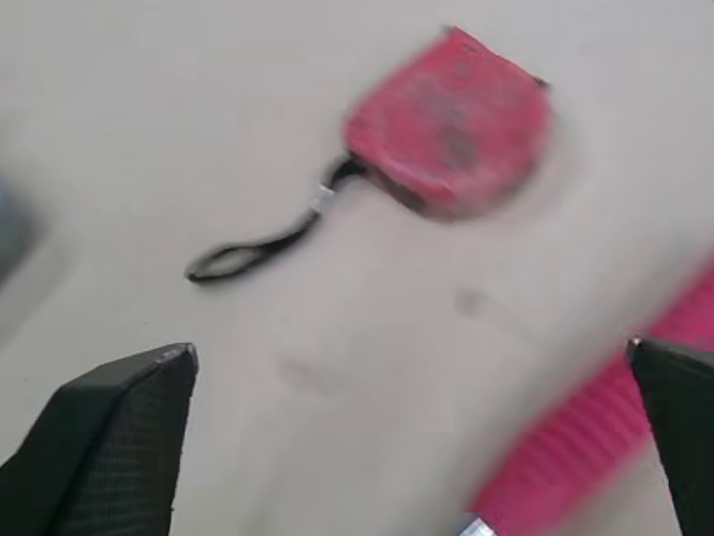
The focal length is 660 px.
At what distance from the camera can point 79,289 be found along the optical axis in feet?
0.703

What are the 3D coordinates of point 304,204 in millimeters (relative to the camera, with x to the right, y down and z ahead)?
(-18, -21, 222)

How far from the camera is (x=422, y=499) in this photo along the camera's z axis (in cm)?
16.4

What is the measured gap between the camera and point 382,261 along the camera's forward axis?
206 millimetres

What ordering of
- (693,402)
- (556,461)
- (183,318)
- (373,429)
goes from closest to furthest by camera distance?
(693,402)
(556,461)
(373,429)
(183,318)

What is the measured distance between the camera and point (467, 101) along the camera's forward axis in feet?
0.723

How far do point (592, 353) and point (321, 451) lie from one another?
0.078 m

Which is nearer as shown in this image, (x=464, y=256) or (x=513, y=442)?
(x=513, y=442)

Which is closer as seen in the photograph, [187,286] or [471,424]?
[471,424]

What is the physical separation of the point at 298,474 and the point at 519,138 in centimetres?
12.3

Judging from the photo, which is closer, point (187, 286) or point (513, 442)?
point (513, 442)

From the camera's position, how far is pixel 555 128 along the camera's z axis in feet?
0.730

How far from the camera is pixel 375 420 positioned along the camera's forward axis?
178mm

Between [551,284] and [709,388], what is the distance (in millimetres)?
113

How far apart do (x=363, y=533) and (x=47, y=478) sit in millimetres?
117

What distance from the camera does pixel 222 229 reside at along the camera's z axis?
0.724 ft

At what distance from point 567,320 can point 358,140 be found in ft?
0.287

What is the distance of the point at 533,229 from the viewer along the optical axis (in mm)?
203

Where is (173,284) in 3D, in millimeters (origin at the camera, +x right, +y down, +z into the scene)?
(-59, 6, 211)

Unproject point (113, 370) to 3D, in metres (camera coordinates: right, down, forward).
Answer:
(-0.031, 0.013, 0.082)

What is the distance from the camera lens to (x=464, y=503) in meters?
0.161

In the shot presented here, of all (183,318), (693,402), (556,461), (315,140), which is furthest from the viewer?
(315,140)

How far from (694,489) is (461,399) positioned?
96mm
